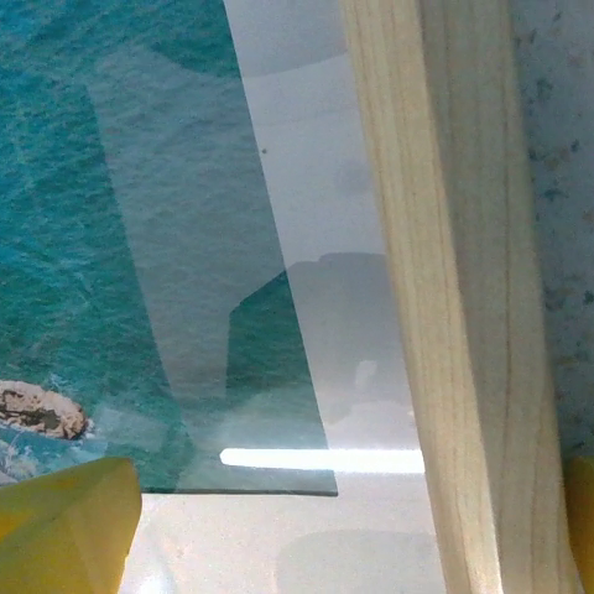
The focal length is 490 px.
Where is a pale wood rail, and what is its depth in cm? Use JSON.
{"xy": [434, 73], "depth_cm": 6.5}
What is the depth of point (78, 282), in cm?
11.6
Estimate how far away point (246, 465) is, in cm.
11.9
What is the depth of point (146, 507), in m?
0.13
